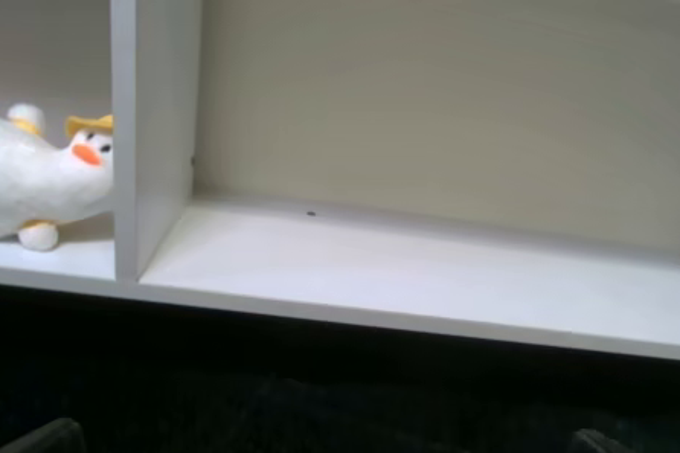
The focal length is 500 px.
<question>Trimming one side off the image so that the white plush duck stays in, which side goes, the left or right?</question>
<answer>right</answer>
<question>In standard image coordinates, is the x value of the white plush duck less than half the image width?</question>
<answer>yes</answer>
